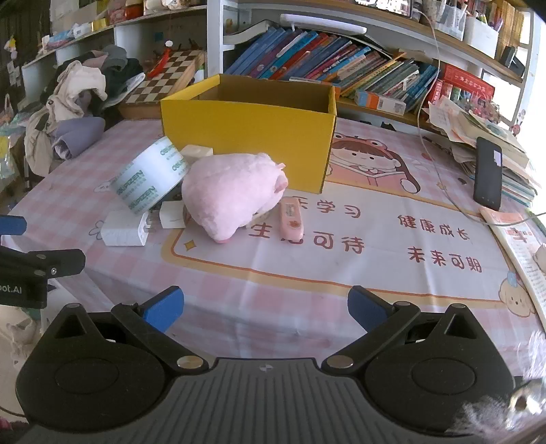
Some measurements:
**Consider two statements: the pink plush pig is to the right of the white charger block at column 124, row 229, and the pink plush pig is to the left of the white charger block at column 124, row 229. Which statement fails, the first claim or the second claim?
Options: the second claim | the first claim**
the second claim

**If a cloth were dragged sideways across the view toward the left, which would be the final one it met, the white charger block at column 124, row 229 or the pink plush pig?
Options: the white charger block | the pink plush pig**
the white charger block

